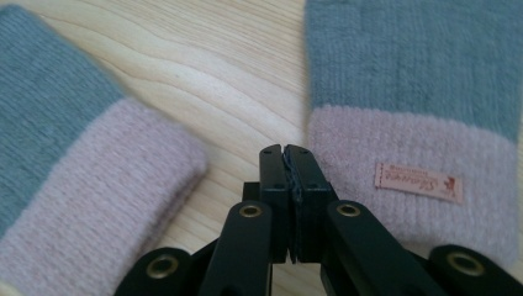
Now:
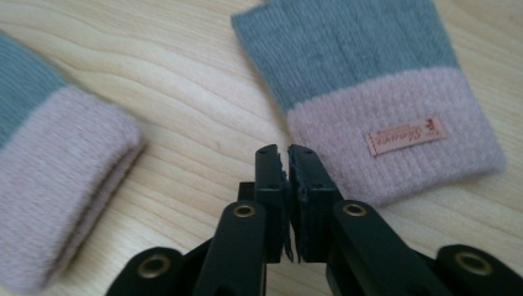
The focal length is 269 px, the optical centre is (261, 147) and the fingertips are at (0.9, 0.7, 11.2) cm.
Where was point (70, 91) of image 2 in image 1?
[130, 104]
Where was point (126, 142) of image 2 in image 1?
[193, 169]
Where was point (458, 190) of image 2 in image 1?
out of view
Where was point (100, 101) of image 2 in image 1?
[162, 118]
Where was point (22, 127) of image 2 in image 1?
[79, 141]
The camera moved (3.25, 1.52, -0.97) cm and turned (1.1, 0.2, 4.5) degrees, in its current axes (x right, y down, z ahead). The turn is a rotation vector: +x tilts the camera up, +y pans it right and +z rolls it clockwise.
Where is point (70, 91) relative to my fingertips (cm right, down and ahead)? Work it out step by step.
Match in image 1: (130, 104)
Lens distortion: small
Without the rotation = (130, 104) rotated by (-1.1, -0.2, -4.5) degrees = (126, 120)
Disparity in x = 126 - 70 = 56 px
Pixels from centre = 126 - 261 = -135 px
Depth = (focal length × move right - pixels from centre × move ahead) / disparity = (269 × 3.25 - (-135) × (-0.97)) / 56 = (874.25 - 130.95) / 56 = 743.3 / 56 = 13.3 cm
Right of the camera = (x - centre x) × depth / focal length = (70 - 261) × 13.3 / 269 = -9.4 cm
Down from the camera = (y - centre y) × depth / focal length = (91 - 147) × 13.3 / 269 = -2.8 cm
From the fingertips = (right, down, depth) - fingertips = (-9.4, -2.8, 13.3) - (0.9, 0.7, 11.2) = (-10.3, -3.5, 2.1) cm
Would closing now pinch that exact spot? no
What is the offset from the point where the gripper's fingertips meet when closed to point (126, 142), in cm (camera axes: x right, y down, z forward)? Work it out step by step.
Match in image 1: (193, 169)
Lens distortion: small
Without the rotation = (193, 169) rotated by (-1.1, -0.2, -4.5) degrees = (194, 180)
Disparity in x = 194 - 126 = 68 px
Pixels from centre = 194 - 261 = -67 px
Depth = (focal length × move right - pixels from centre × move ahead) / disparity = (269 × 3.25 - (-67) × (-0.97)) / 68 = (874.25 - 64.99) / 68 = 809.26 / 68 = 11.9 cm
Right of the camera = (x - centre x) × depth / focal length = (126 - 261) × 11.9 / 269 = -6.0 cm
Down from the camera = (y - centre y) × depth / focal length = (142 - 147) × 11.9 / 269 = -0.2 cm
From the fingertips = (right, down, depth) - fingertips = (-6.0, -0.2, 11.9) - (0.9, 0.7, 11.2) = (-6.9, -0.9, 0.7) cm
Would closing now pinch that exact spot? no
